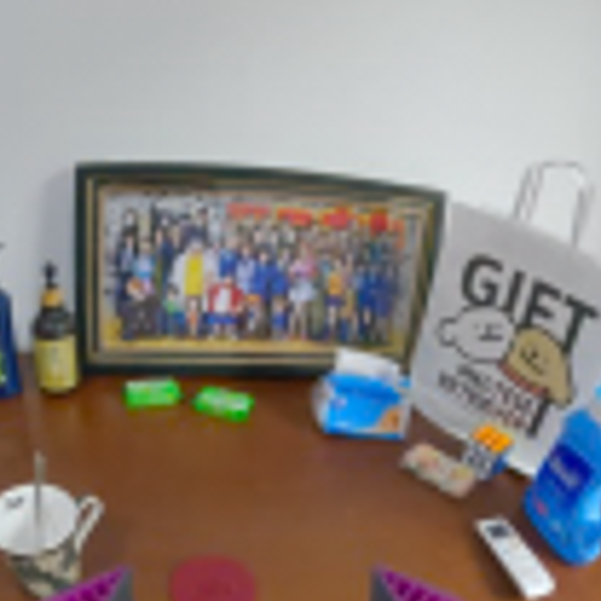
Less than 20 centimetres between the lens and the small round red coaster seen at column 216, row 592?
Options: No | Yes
No

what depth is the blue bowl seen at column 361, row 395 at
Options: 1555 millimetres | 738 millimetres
738 millimetres

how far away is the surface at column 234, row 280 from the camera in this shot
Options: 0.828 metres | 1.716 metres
0.828 metres

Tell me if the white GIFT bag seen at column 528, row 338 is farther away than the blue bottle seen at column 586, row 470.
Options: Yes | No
Yes

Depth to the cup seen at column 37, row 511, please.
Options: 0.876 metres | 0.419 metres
0.419 metres

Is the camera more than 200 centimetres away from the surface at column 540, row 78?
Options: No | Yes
No

